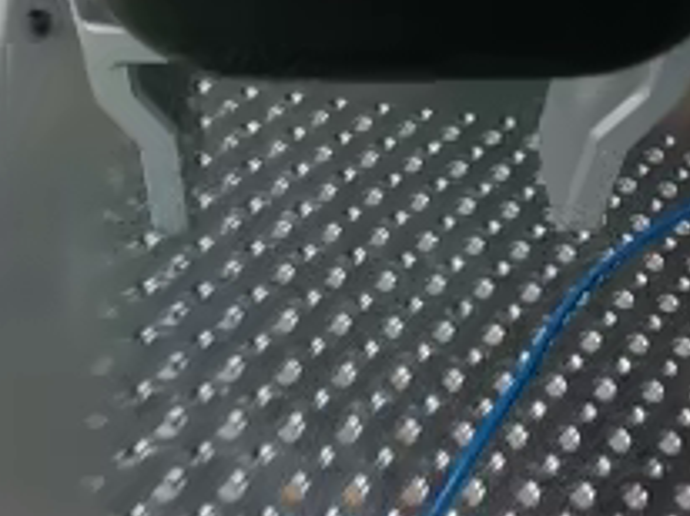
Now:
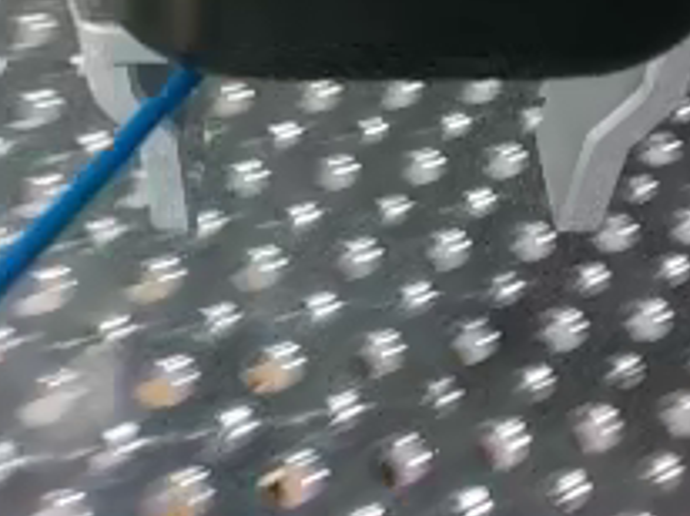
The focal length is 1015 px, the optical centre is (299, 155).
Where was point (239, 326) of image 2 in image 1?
[505, 464]
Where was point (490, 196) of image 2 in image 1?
[644, 409]
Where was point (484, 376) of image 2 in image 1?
[639, 513]
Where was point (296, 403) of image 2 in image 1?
[537, 511]
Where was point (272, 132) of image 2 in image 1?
[520, 354]
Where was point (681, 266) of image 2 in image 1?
out of view
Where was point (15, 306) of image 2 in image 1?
[391, 435]
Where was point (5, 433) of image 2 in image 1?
[391, 501]
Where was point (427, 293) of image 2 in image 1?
[607, 461]
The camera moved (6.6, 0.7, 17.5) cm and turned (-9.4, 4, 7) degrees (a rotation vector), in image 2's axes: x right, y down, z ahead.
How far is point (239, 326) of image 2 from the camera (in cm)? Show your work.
Same point in image 1: (505, 464)
Lens distortion: small
Without the rotation = (505, 464) rotated by (9.4, -4, -7) degrees = (451, 265)
Parallax in x = 451 - 239 = 212 px
Pixels from centre = 451 - 299 = 152 px
Depth = (focal length * move right - pixels from centre * move ahead) / parallax = (1015 * 6.6 - 152 * 17.5) / 212 = (6699 - 2660) / 212 = 4039 / 212 = 19.1 cm
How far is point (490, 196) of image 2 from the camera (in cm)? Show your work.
Same point in image 1: (644, 409)
Lens distortion: small
Without the rotation = (644, 409) rotated by (9.4, -4, -7) degrees = (577, 197)
Parallax in x = 577 - 490 = 87 px
Pixels from centre = 577 - 299 = 278 px
Depth = (focal length * move right - pixels from centre * move ahead) / parallax = (1015 * 6.6 - 278 * 17.5) / 87 = (6699 - 4865) / 87 = 1834 / 87 = 21.1 cm
